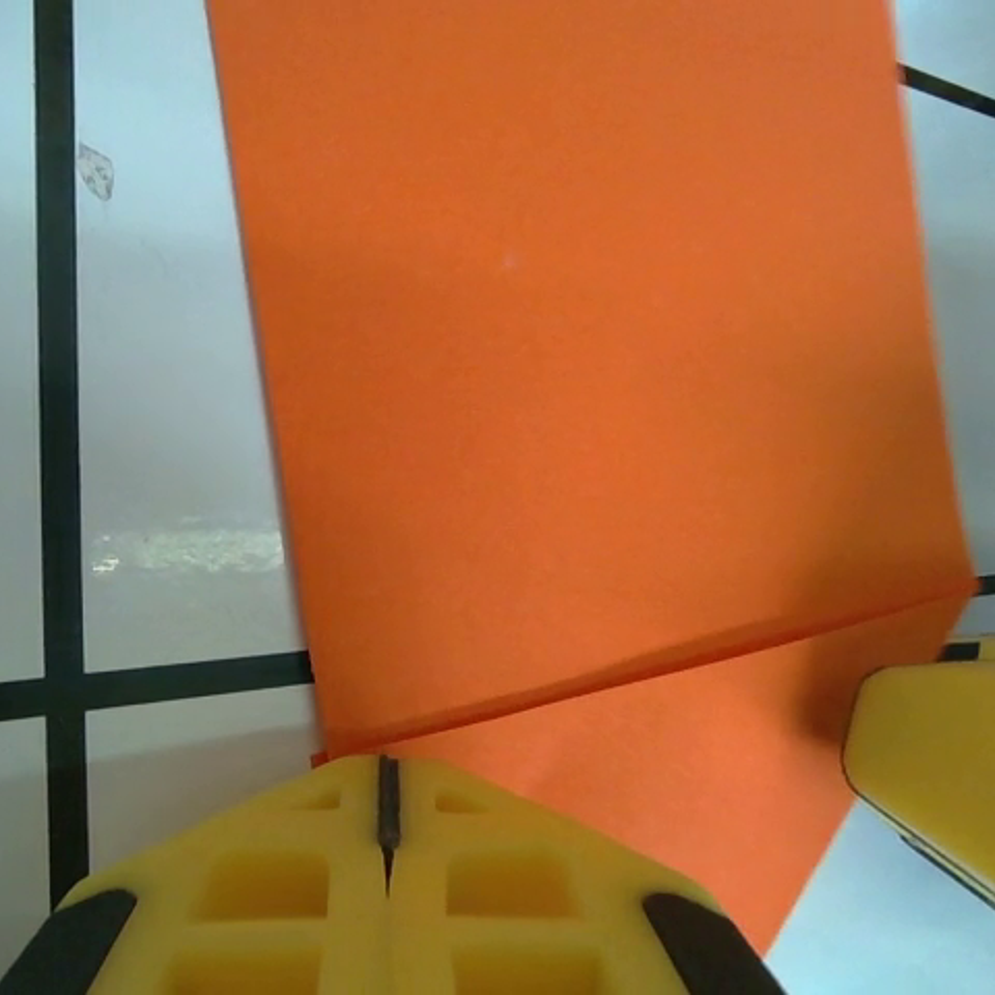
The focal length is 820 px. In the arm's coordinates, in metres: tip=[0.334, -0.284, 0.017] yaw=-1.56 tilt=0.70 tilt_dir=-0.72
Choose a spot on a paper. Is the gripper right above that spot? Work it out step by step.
Paper: at (591, 374)
Going straight down, the gripper lands at: (355, 781)
Gap right in the image ≈ 0.039 m
Gap up in the image ≈ 0.054 m
Image right, in the arm's axes = (cos(yaw), sin(yaw)) = (cos(-1.56), sin(-1.56)) = (0.011, -1.000)
Image up, in the arm's axes = (-sin(yaw), cos(yaw)) = (1.000, 0.011)
Move = gap right * image right + gap up * image up = 0.039 * (0.011, -1.000) + 0.054 * (1.000, 0.011) = (0.054, -0.038) m
Target = tip + move = (0.334, -0.284) + (0.054, -0.038) = (0.388, -0.322) m
Length of the move = sqrt(0.054^2 + (-0.038)^2) = 0.066 m
Lined up (within 0.02 m)? 0.066 >= 0.02, so no
